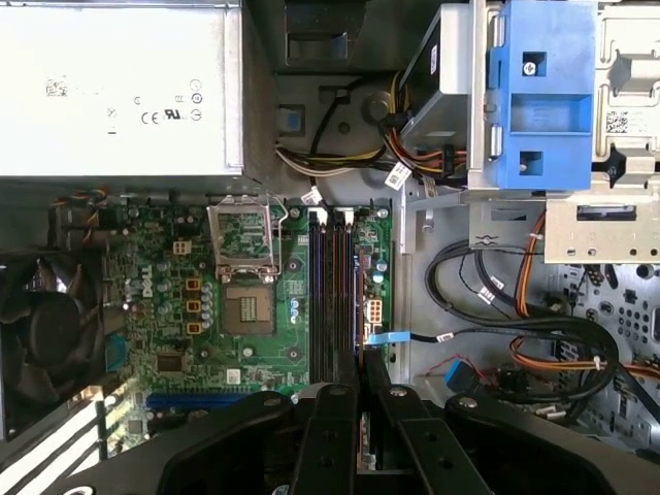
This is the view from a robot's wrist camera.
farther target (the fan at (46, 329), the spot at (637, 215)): fan at (46, 329)
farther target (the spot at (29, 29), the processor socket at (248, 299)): processor socket at (248, 299)
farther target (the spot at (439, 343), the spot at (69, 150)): spot at (439, 343)
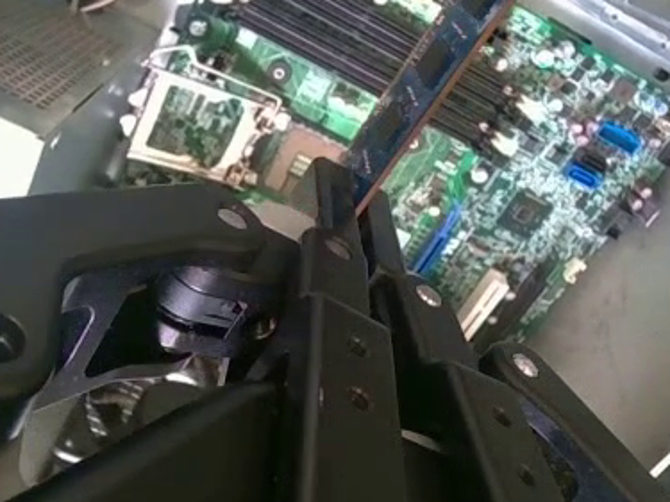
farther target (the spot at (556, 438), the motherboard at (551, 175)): motherboard at (551, 175)
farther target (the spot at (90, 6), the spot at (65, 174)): spot at (90, 6)
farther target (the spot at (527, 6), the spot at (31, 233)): spot at (527, 6)
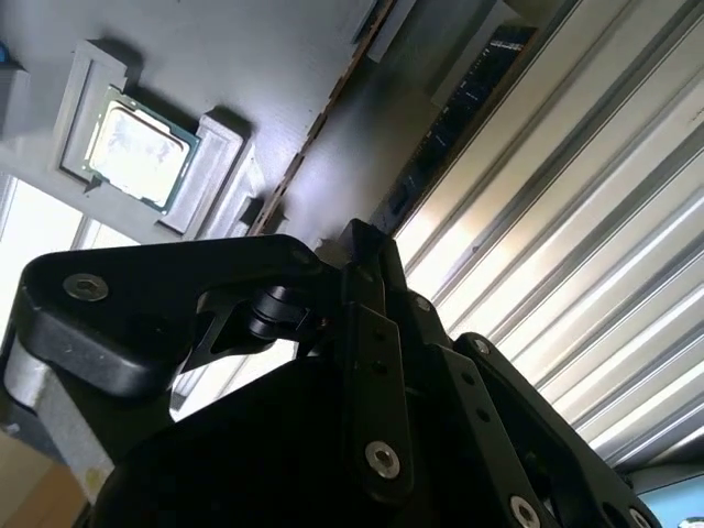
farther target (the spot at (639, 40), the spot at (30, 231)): spot at (30, 231)
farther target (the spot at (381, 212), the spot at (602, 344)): spot at (602, 344)
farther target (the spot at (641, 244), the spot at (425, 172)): spot at (641, 244)
